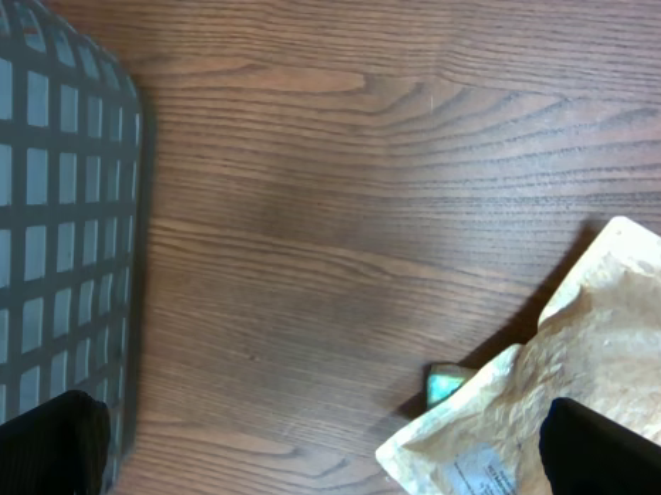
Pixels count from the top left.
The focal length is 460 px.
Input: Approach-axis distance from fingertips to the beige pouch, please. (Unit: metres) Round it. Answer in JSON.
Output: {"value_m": 0.12}
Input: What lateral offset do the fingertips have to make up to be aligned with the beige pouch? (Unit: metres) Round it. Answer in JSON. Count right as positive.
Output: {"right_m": 0.17}
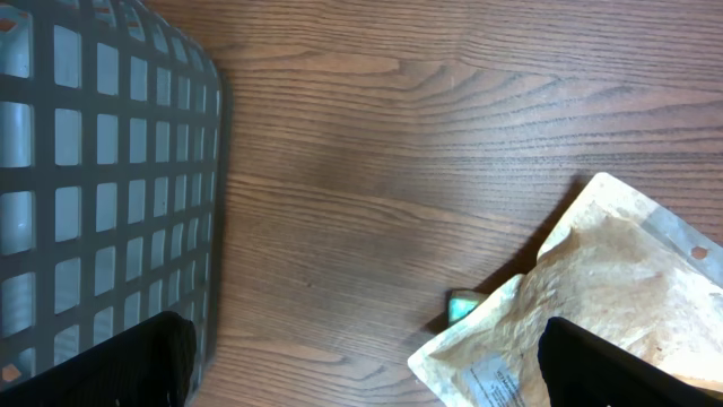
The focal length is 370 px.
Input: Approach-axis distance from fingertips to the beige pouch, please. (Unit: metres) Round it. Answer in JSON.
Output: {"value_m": 0.12}
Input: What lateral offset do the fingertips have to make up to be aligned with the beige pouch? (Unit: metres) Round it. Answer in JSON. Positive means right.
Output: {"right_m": 0.17}
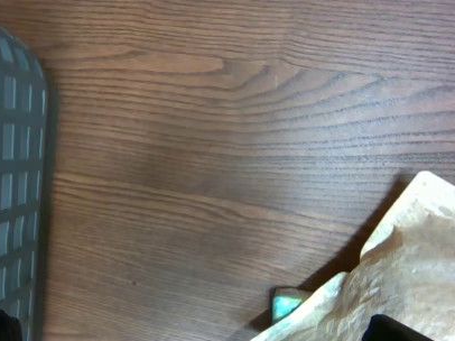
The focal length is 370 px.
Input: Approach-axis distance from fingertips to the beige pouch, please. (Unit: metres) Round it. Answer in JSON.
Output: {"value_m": 0.12}
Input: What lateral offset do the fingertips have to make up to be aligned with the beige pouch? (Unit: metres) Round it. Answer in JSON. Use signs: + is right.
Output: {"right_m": 0.17}
